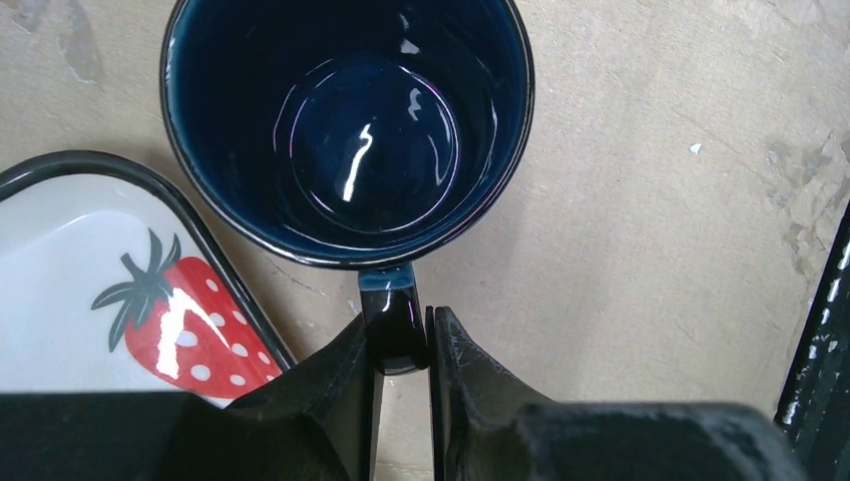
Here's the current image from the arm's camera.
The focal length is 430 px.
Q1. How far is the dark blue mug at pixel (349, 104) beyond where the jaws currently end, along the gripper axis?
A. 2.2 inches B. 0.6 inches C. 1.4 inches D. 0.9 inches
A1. A

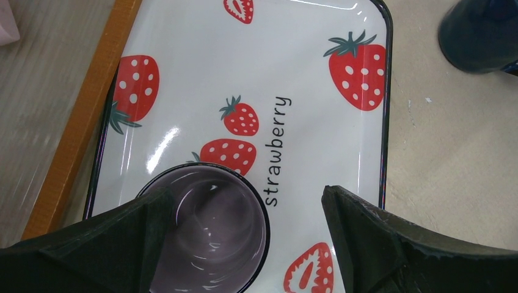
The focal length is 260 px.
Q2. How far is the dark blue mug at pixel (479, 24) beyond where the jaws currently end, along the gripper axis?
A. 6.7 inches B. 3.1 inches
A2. A

